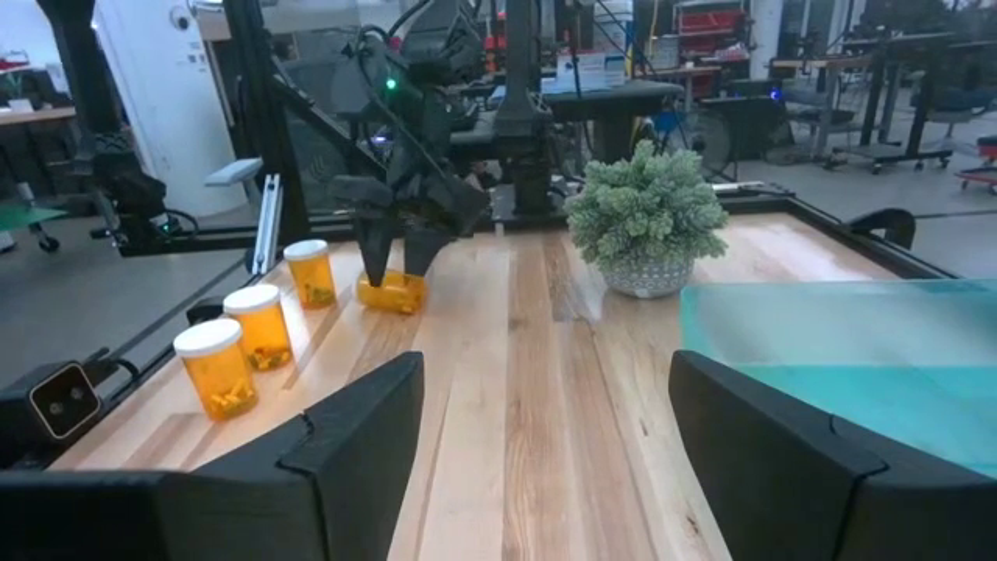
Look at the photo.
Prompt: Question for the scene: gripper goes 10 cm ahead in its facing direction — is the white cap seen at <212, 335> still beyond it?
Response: yes

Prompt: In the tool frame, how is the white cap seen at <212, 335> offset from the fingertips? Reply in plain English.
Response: In the gripper's frame, the offset from the fingertips to the white cap seen at <212, 335> is 0.217 m left, 0.108 m down and 0.232 m forward.

